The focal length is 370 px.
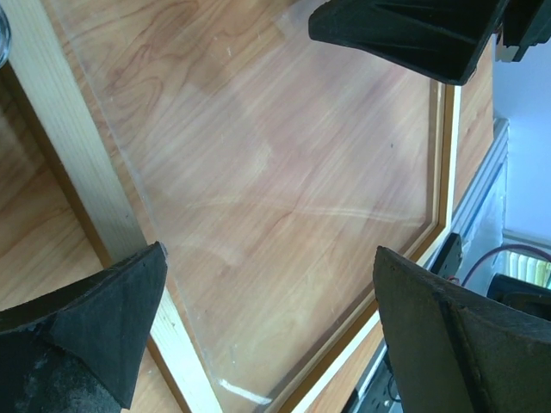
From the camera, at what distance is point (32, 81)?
0.346 feet

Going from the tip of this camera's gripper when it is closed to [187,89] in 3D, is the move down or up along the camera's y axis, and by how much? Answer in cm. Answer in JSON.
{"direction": "up", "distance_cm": 7.1}

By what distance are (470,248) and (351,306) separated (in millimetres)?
351

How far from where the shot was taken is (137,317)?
0.120 m

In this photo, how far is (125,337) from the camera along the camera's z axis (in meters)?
0.111

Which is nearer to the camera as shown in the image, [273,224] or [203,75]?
[203,75]

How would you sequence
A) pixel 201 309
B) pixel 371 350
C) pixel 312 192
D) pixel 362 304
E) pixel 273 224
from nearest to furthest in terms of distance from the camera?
1. pixel 201 309
2. pixel 273 224
3. pixel 312 192
4. pixel 362 304
5. pixel 371 350

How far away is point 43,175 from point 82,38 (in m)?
0.051

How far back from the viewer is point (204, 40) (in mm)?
165

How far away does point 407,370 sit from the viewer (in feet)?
0.370

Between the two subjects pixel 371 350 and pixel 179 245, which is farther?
pixel 371 350

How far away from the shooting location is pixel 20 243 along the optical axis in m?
0.131

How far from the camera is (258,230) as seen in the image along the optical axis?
0.222 m

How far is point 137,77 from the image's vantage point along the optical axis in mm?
148

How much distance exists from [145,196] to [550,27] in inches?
7.08

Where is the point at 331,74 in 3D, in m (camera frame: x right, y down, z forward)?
(0.035, -0.083, 0.235)

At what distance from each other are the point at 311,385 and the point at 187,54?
241 millimetres

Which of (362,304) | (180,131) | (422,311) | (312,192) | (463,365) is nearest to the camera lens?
(463,365)

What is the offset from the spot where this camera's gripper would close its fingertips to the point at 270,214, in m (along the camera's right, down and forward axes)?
(0.001, -0.014, 0.077)

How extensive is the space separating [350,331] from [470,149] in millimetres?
298

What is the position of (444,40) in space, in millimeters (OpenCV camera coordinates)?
(74, -73, 164)

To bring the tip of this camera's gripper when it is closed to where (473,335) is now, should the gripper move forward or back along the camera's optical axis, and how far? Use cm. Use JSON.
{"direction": "back", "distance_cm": 7.2}

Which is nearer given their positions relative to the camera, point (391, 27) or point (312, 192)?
point (391, 27)

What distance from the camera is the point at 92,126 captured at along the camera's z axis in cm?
12.1

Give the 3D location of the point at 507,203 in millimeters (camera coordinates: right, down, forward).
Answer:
(437, -6, 703)

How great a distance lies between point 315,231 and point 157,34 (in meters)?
0.164

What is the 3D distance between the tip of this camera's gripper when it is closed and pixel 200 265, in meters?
0.059
